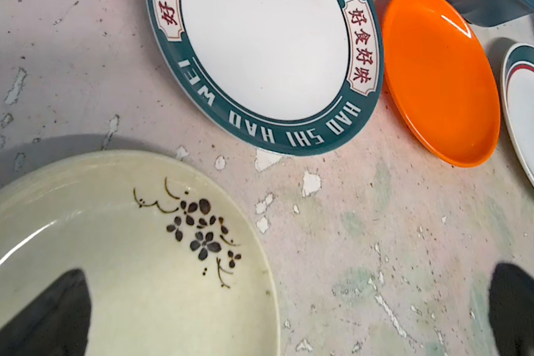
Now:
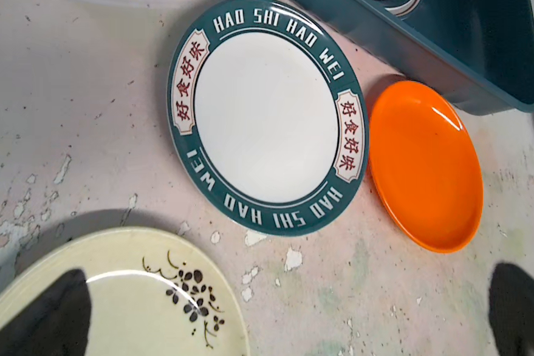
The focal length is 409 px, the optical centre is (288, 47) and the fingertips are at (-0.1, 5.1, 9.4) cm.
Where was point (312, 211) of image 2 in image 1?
[329, 127]
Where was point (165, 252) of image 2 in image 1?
[161, 180]
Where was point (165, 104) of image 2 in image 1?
[146, 5]
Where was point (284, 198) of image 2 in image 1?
[296, 115]
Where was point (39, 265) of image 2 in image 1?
out of view
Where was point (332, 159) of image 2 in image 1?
[344, 71]
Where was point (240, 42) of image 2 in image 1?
out of view
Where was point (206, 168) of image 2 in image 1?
[202, 81]
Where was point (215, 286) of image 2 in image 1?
[227, 216]
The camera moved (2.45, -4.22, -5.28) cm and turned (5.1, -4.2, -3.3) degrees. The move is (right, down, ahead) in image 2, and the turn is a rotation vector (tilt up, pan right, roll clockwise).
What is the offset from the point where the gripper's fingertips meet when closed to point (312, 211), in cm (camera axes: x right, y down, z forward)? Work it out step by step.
In image 1: (329, 127)
Lens distortion: small
Without the rotation = (329, 127) rotated by (-5.1, 4.2, 3.3) degrees = (355, 170)
Disparity in x = 355 - 312 = 43 px
Pixels from centre = 355 - 288 = 67 px
Depth = (focal length · move right - pixels from centre · move ahead) / disparity = (409 · 2.45 - 67 · (-5.28)) / 43 = (1002.05 - (-353.76)) / 43 = 1355.81 / 43 = 31.5 cm
Right of the camera ≈ 1.9 cm
Down from the camera ≈ 11.7 cm
Offset = (right, down, depth) - fingertips = (1.9, 11.7, 31.5) - (-0.1, 5.1, 9.4) = (2.0, 6.6, 22.1) cm
Between the fingers? no
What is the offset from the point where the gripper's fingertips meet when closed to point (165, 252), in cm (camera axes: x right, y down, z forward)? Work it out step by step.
In image 1: (161, 180)
Lens distortion: small, but non-square pixels can throw off triangulation
Estimated depth ≈ 24.9 cm
Right of the camera ≈ -7.4 cm
Down from the camera ≈ 11.6 cm
Offset = (right, down, depth) - fingertips = (-7.4, 11.6, 24.9) - (-0.1, 5.1, 9.4) = (-7.3, 6.5, 15.5) cm
Between the fingers? no
